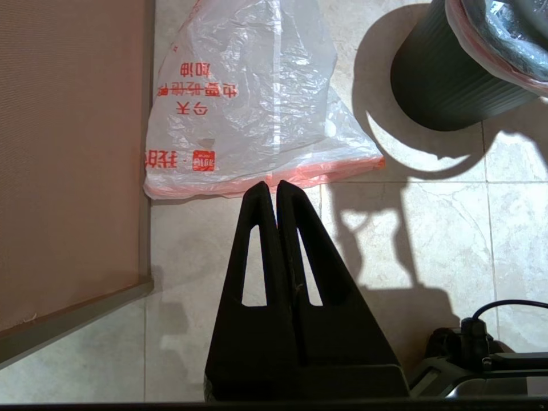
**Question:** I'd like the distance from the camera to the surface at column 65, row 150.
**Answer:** 34 centimetres from the camera.

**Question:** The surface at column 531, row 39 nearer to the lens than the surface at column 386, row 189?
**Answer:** yes

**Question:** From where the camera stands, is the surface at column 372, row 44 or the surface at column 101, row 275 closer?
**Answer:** The surface at column 101, row 275 is closest.

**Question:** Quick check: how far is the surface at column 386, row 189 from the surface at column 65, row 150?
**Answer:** About 54 centimetres.

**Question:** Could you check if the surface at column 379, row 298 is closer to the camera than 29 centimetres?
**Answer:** no

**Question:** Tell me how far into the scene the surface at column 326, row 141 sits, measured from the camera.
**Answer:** 65 centimetres, roughly.

